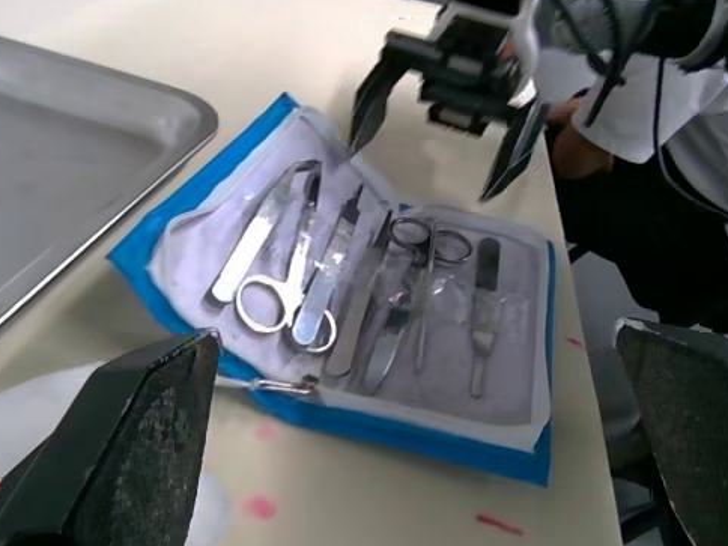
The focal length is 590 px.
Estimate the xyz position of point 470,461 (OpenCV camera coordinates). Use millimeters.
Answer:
(37, 66, 205)

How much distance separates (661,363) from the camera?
0.283 feet

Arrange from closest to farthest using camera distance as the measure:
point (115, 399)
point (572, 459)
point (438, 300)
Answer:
point (115, 399) → point (572, 459) → point (438, 300)

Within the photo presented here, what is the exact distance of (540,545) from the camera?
196 mm

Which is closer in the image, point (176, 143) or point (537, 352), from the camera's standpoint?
point (537, 352)

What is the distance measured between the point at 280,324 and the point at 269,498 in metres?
0.069

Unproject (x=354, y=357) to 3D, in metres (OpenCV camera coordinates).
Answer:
(-0.004, 0.035, 0.242)

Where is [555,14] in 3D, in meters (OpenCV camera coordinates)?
(0.100, -0.134, 0.308)

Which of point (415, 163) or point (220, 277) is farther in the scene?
point (415, 163)

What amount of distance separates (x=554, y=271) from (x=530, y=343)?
0.219 feet

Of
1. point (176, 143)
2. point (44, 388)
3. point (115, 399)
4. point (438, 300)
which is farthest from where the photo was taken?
point (176, 143)

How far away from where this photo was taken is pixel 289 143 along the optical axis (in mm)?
296

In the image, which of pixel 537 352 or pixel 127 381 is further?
pixel 537 352

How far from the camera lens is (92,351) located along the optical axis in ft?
0.720

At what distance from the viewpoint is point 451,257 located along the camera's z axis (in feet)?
1.006

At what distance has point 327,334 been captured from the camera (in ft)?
0.810

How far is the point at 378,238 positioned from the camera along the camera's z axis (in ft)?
1.012

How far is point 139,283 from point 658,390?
0.165 meters

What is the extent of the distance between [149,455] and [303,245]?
0.204 metres

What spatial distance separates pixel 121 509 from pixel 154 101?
0.337m

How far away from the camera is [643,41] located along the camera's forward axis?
13.81 inches

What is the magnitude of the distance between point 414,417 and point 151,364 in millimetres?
148

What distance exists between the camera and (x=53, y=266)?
23.8 cm
